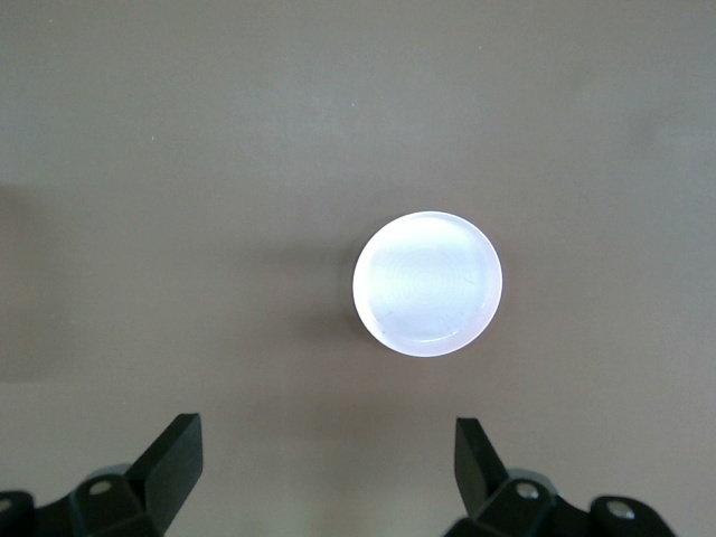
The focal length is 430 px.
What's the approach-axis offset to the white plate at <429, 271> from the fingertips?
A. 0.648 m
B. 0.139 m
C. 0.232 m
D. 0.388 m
D
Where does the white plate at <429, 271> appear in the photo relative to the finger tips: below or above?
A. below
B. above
B
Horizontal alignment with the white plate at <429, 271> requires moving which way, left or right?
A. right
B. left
A
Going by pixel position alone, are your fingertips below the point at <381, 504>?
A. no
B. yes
A
